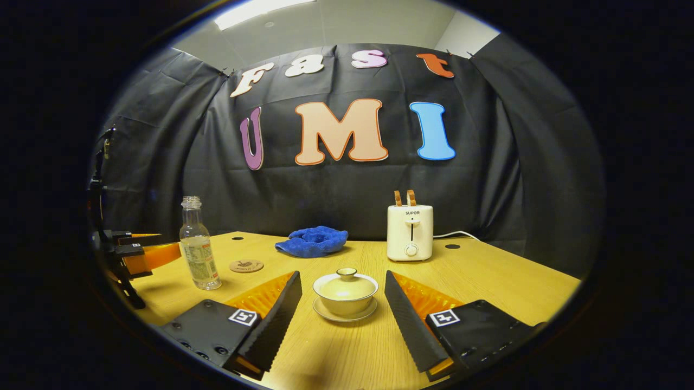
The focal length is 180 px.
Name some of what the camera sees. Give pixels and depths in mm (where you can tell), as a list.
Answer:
- blue cloth [312,242]: 525 mm
- small knob [346,272]: 232 mm
- table [488,281]
- teacup [346,294]: 199 mm
- toaster [410,232]: 454 mm
- coaster [246,265]: 365 mm

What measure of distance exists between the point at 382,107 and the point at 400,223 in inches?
22.85

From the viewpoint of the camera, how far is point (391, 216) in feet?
1.61

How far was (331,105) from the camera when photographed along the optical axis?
69.5 centimetres

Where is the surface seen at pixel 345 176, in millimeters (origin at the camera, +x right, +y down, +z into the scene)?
(-9, -107, 705)

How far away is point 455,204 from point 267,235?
0.86m

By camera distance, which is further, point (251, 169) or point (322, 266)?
point (251, 169)

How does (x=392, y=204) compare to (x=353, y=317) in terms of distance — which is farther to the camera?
(x=392, y=204)

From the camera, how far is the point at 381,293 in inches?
10.99

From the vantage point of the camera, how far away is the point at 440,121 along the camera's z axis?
63.5 centimetres

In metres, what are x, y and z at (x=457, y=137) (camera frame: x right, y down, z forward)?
(0.491, -0.312, 0.619)

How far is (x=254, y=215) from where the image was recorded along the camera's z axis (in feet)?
2.42

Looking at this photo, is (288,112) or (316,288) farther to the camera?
(288,112)

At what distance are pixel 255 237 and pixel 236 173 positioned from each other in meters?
0.37

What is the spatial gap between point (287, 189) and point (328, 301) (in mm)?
606

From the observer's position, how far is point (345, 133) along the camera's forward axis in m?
0.69

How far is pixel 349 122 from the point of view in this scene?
0.69 meters

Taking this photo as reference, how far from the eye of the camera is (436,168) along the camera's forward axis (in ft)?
2.13
